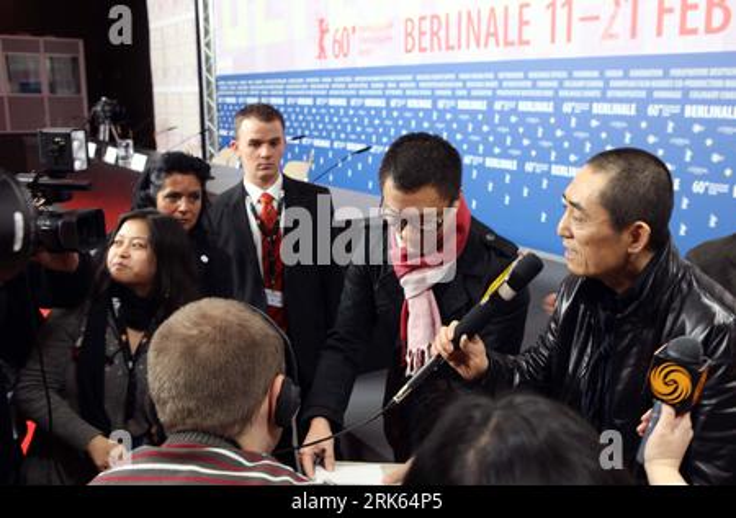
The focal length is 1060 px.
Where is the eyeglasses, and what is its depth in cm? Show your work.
Pixel: (414, 219)
Edge pixels: (381, 216), (444, 221)
Span in pixels = sqrt((444 - 381)^2 + (221 - 216)^2) = 63 px
True span ≈ 13.4 cm
Distance = focal length * true span / span in pixels = 1060 * 13.4 / 63 = 225.5 cm
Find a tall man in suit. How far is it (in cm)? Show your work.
Pixel: (270, 237)
Edge pixels: (247, 107), (309, 388)
Span in pixels = sqrt((309 - 247)^2 + (388 - 107)^2) = 288 px
True span ≈ 78.8 cm
Distance = focal length * true span / span in pixels = 1060 * 78.8 / 288 = 290.0 cm
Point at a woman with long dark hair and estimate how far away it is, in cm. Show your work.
Pixel: (103, 353)
Edge pixels: (48, 481), (166, 216)
Span in pixels = sqrt((166 - 48)^2 + (481 - 216)^2) = 290 px
True span ≈ 68.4 cm
Distance = focal length * true span / span in pixels = 1060 * 68.4 / 290 = 250.0 cm
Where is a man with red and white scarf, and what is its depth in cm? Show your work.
Pixel: (412, 296)
Edge pixels: (331, 466), (455, 149)
Span in pixels = sqrt((455 - 331)^2 + (466 - 149)^2) = 340 px
True span ≈ 74.8 cm
Distance = focal length * true span / span in pixels = 1060 * 74.8 / 340 = 233.2 cm
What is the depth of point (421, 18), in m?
3.903
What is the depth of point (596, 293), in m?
2.081
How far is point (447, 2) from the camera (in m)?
3.734
